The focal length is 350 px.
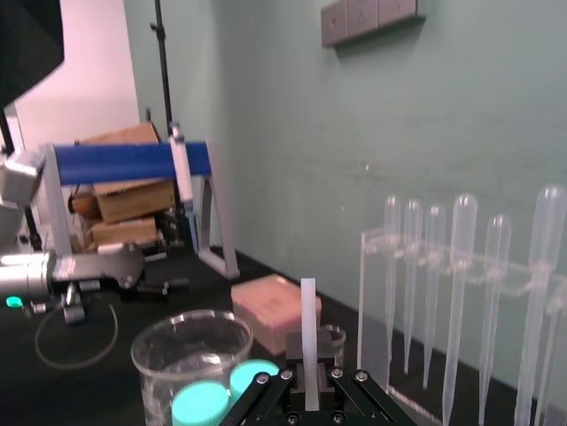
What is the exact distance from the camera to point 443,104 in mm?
663

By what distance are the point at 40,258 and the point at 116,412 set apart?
186mm

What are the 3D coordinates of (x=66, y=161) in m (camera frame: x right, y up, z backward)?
(-0.348, 0.090, -0.547)

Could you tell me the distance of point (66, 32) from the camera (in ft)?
6.93

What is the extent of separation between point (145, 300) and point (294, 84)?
0.80 metres

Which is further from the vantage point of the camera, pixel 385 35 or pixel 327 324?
pixel 385 35

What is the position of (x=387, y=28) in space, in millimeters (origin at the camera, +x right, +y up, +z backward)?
(209, 394, -720)

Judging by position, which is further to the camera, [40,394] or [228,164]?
[228,164]

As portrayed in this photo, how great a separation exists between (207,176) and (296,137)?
42.3 centimetres

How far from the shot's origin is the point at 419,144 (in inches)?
28.27

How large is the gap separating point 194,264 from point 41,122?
200.3 centimetres

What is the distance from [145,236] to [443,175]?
148.0 centimetres

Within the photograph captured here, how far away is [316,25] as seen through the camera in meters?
0.91

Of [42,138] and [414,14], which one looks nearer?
[414,14]

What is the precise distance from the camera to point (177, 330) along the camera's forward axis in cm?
31.2

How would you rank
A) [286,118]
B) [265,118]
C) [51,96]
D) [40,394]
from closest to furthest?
1. [40,394]
2. [286,118]
3. [265,118]
4. [51,96]

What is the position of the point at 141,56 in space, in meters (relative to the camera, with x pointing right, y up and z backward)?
(-0.926, 1.031, -2.200)

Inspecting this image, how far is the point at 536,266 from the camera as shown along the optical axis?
0.21m

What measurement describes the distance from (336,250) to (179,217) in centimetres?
57.9

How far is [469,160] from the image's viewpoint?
0.64 meters

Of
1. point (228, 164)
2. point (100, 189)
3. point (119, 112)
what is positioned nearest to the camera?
point (228, 164)

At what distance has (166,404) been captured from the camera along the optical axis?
0.24 m

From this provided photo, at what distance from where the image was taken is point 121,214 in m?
1.79
